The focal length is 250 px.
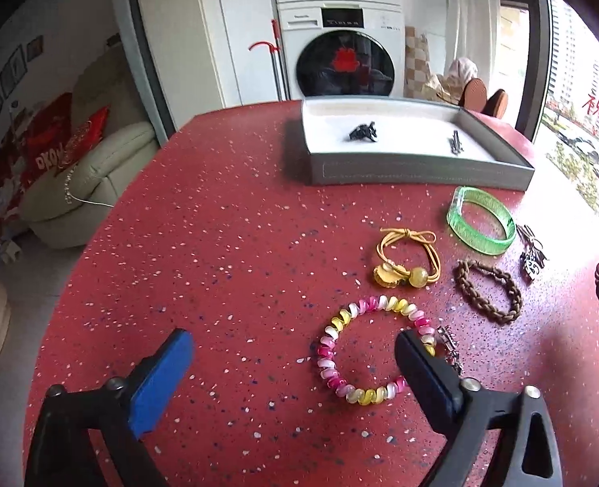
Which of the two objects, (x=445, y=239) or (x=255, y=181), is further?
(x=255, y=181)

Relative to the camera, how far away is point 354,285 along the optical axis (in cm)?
16.2

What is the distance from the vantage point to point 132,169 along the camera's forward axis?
864mm

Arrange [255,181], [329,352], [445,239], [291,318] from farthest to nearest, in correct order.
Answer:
[255,181], [445,239], [291,318], [329,352]

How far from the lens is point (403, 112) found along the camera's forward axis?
0.356 m

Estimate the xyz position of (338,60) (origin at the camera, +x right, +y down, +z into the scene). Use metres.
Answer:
(0.194, -0.895, 0.963)

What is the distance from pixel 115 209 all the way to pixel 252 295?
0.261 meters

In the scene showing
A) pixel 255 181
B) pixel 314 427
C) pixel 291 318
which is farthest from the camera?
pixel 255 181

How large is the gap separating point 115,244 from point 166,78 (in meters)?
0.974

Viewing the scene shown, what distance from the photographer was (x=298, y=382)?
0.123 metres

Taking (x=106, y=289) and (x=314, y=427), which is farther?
(x=106, y=289)

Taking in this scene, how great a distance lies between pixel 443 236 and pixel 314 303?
0.401 feet

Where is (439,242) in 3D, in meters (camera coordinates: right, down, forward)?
(0.113, -0.002, 0.179)

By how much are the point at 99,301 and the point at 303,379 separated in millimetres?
196

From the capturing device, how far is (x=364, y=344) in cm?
13.4

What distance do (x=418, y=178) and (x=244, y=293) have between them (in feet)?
0.645

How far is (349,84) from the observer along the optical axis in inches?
41.58

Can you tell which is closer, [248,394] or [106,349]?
[248,394]

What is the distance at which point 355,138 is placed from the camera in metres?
0.296

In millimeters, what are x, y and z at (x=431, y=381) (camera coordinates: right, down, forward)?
(46, 47, 68)

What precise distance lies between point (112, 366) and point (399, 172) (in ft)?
0.987

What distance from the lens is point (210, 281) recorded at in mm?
176

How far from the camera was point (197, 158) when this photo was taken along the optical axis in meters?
0.323
